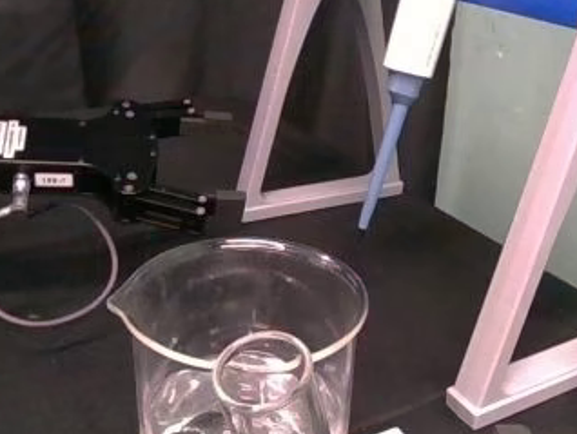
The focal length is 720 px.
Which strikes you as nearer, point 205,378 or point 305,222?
point 205,378

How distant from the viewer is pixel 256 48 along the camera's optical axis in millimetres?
913

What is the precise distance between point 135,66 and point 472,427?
63.7 cm

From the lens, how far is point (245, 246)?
0.31m

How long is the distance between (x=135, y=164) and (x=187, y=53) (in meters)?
0.50

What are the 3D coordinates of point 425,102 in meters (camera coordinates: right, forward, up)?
(0.189, 0.985, 0.157)

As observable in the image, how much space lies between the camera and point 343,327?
0.29 metres

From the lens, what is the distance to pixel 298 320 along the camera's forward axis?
320 mm

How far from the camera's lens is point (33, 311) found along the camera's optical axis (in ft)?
1.52

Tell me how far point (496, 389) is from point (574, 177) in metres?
0.12

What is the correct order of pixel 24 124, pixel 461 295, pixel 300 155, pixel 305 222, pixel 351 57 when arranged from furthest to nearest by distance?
1. pixel 351 57
2. pixel 300 155
3. pixel 305 222
4. pixel 461 295
5. pixel 24 124

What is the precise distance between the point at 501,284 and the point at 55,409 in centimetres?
24.7

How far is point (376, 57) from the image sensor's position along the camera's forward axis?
0.60m

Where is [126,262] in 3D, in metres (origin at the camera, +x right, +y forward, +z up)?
(-0.120, 0.528, -0.034)

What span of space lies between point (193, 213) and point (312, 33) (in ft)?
1.92

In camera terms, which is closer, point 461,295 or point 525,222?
point 525,222

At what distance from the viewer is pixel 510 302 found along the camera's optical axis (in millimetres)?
365

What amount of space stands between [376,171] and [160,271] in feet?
0.61

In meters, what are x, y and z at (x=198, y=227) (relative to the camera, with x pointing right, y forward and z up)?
(-0.052, 0.419, -0.006)

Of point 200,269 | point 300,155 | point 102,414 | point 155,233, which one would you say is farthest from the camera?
point 300,155

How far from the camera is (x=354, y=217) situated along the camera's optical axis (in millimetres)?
623

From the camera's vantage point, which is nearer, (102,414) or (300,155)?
(102,414)

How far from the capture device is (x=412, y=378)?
42.7 cm
